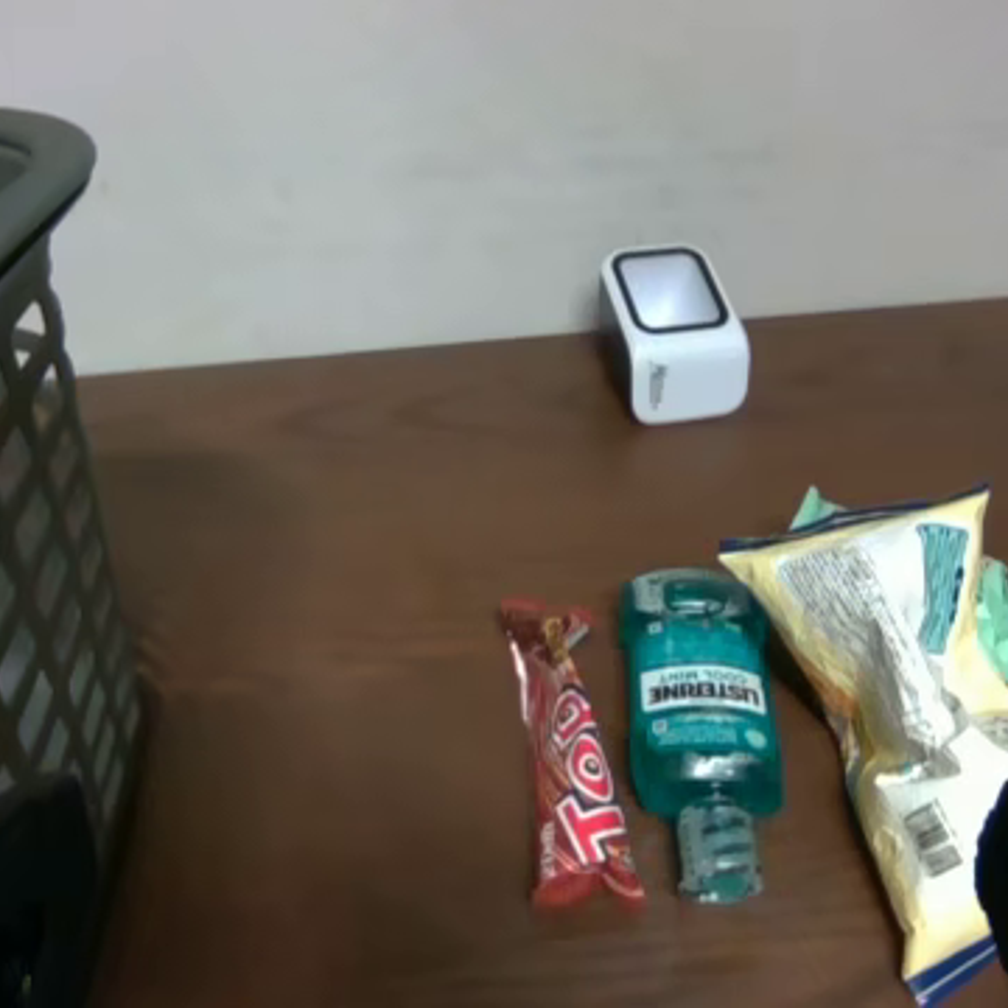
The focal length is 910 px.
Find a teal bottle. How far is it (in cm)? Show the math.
Position in the image: (707, 774)
Opposite edges: (631, 742), (774, 729)
Size in the image = √((774 - 631)² + (742 - 729)²) = 144 px
Actual size ≈ 6.3 cm
Depth = focal length × actual size / size in the image = 910 × 6.3 / 144 = 39.8 cm
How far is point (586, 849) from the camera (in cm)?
37.4
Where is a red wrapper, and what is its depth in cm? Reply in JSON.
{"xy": [583, 863], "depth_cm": 37.1}
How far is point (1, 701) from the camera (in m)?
0.258
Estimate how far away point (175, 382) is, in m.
0.706
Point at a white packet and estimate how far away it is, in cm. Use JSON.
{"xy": [863, 586], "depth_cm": 39.4}
